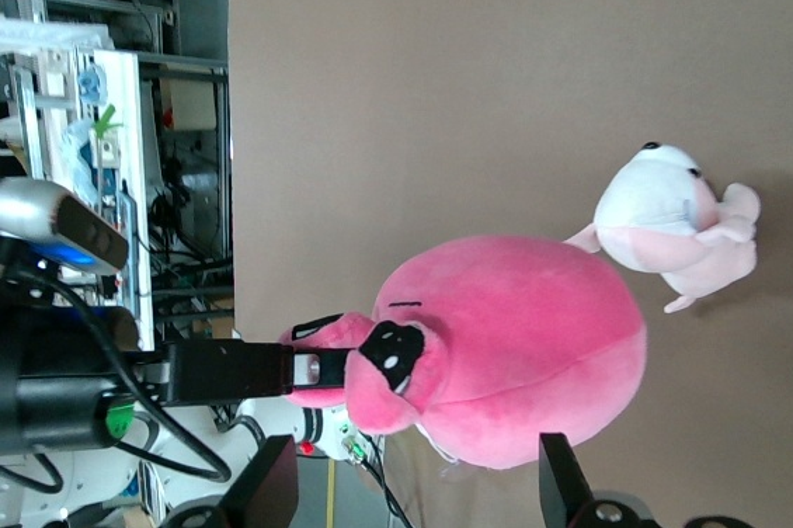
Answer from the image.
> Estimate the distance between the fingertips and the toy at (520, 344). Roughly is fine. Write numbers in words.
ten centimetres
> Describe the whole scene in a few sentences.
A large pink plush toy and a smaller pink and white plush toy lie on a plain brown surface. A black robot arm with a gripper reaches in from the left and appears to be holding the larger toy by one of its ears or limbs. Behind it on the left is a cluttered workspace with metal frames, cables and other equipment.
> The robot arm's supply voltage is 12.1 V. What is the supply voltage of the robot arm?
The robot arm's supply voltage is 12.1 V.
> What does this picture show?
It shows a robot arm at a big pink plush toy on a brown surface, with a smaller pink and white plush lying nearby.
